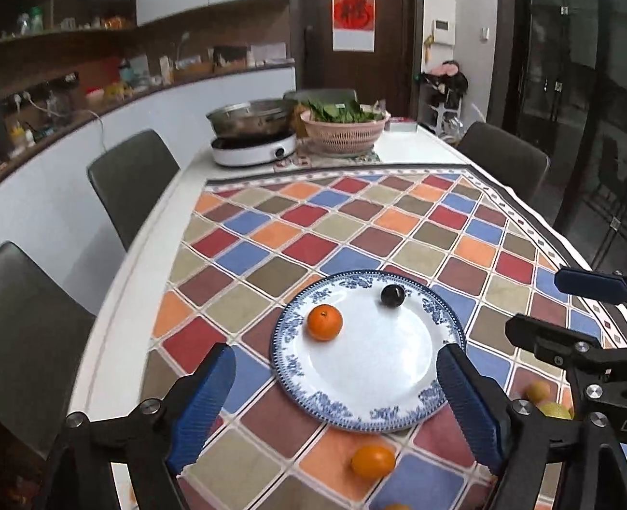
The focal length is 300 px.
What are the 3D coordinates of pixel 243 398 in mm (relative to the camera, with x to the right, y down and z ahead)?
(-76, 149, 280)

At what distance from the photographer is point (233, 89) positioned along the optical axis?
1634 mm

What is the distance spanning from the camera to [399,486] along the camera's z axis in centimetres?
19.6

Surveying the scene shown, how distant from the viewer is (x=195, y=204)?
0.629 meters

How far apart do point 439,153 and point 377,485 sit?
2.928 ft

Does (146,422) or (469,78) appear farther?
(469,78)

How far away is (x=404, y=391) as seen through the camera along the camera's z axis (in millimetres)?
269

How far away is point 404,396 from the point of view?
264 millimetres

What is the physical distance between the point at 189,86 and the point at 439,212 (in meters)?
1.764

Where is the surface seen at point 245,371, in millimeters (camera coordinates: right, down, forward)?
(-77, 128, 305)

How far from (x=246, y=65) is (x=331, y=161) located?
4.897ft

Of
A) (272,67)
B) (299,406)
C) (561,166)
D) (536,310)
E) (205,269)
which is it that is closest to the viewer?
(299,406)

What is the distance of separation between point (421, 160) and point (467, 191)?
0.205m

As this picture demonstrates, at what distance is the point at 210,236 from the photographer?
1.700 ft

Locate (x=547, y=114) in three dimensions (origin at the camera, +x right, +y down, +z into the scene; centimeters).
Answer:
(132.5, -84.2, 117.4)

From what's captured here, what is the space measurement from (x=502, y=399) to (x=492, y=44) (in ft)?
7.140

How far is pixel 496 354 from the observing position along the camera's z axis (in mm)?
292

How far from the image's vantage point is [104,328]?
0.355 m

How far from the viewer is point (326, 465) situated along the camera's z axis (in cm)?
22.0

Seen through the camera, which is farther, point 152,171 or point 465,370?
point 152,171

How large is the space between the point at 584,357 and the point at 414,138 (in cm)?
102.0

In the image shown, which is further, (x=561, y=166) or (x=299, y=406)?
(x=561, y=166)

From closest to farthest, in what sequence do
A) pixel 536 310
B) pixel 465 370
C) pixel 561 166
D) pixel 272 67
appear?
pixel 465 370, pixel 536 310, pixel 561 166, pixel 272 67
